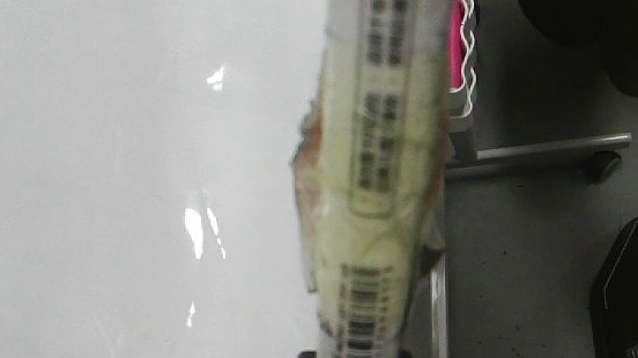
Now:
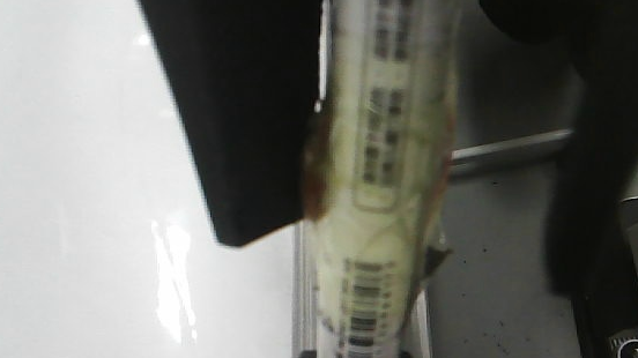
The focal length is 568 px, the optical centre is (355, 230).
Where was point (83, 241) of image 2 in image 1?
[134, 204]
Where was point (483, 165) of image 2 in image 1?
[509, 168]
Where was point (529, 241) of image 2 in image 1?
[551, 248]
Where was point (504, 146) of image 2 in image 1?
[531, 150]
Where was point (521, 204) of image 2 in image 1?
[545, 210]
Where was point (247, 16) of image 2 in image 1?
moved
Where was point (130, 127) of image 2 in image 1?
[183, 96]
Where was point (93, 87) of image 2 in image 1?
[150, 54]
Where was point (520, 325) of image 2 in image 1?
[536, 330]
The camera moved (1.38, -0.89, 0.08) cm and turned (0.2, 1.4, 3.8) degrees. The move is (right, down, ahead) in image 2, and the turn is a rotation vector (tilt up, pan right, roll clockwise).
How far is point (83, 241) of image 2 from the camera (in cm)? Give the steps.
Same point in image 1: (134, 204)
Lens distortion: small
Corrected for the turn = (134, 204) rotated by (-0.2, -1.4, -3.8) degrees = (117, 221)
Shift in x = 117 - 83 = 34 px
Pixels from centre = 117 - 355 = -238 px
Depth = (focal length · move right - pixels from centre · move ahead) / shift = (568 · 1.38 - (-238) · 0.08) / 34 = (783.84 - (-19.04)) / 34 = 802.88 / 34 = 23.6 cm
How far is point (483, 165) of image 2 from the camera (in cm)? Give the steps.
Same point in image 1: (509, 168)
Lens distortion: small
Corrected for the turn = (509, 168) rotated by (-0.2, -1.4, -3.8) degrees = (490, 161)
Shift in x = 490 - 483 = 7 px, too small to triangulate
Depth ≈ 119.4 cm
